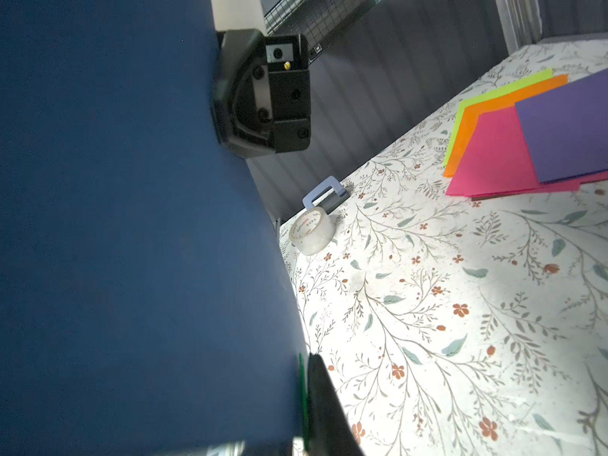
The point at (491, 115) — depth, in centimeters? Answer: ~47.0 centimeters
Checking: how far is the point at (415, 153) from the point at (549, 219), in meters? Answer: ~0.300 meters
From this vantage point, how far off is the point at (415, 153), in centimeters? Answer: ~55.4 centimeters
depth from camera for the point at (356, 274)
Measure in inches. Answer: ~16.9 inches
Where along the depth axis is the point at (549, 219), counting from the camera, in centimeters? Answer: ~29.3 centimeters
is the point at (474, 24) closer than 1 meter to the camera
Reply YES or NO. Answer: YES
